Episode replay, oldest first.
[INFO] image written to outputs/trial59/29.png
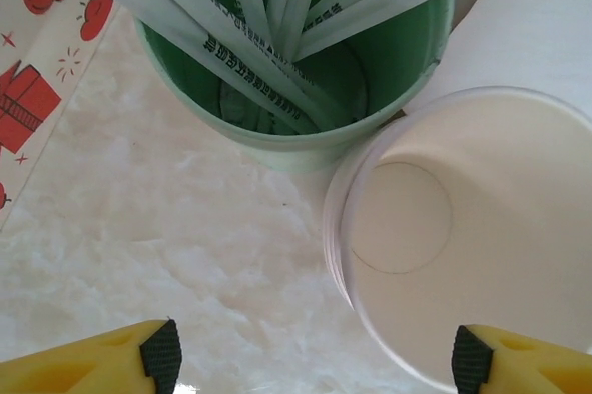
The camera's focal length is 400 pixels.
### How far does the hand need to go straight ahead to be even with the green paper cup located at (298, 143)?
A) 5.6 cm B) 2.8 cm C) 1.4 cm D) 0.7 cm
A

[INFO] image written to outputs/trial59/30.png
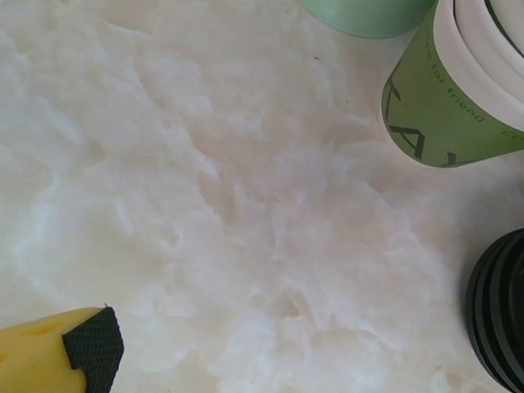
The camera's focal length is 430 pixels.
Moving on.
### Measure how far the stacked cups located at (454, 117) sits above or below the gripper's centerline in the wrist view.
Up by 1.8 cm

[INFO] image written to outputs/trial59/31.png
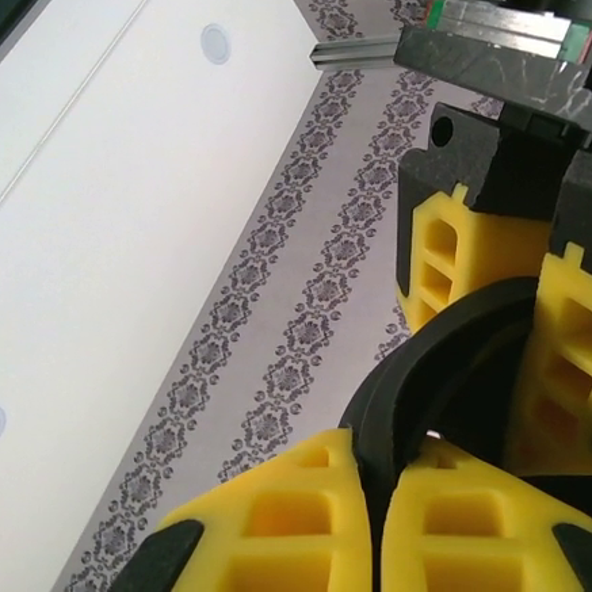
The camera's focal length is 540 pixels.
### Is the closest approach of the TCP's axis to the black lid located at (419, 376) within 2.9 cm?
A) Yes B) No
A

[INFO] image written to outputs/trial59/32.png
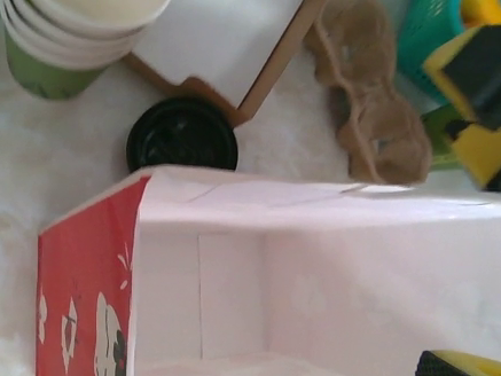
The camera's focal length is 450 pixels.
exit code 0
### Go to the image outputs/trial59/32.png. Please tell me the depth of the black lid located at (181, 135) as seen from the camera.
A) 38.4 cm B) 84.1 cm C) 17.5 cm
A

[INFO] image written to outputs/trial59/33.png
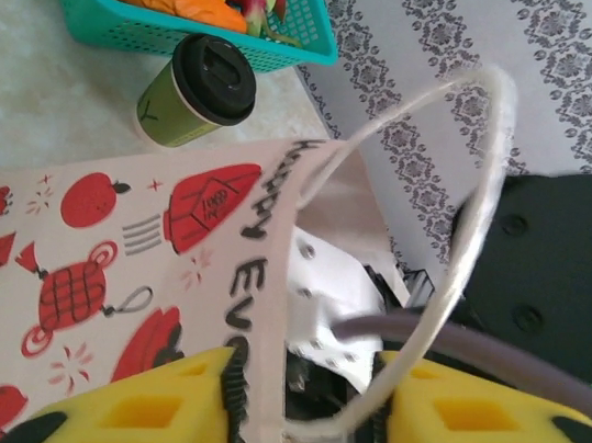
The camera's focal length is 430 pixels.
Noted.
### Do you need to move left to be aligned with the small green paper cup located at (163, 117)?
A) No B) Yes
B

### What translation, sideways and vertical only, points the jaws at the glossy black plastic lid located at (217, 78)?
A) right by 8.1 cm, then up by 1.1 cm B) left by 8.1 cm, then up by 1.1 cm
B

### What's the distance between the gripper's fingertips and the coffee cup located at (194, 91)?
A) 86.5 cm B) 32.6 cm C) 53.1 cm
B

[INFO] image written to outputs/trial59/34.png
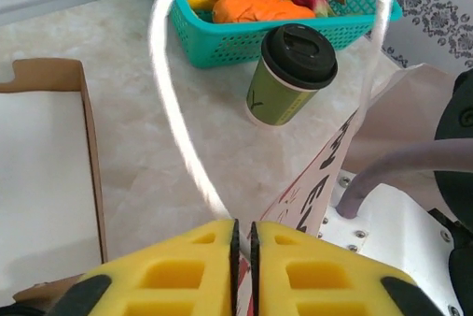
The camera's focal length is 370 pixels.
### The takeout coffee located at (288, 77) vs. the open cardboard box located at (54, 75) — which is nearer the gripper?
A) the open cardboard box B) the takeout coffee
B

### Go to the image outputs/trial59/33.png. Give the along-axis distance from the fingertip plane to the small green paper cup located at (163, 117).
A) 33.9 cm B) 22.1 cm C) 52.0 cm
A

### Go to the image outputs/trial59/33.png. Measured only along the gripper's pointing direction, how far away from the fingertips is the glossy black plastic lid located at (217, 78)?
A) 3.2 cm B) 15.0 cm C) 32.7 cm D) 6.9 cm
C

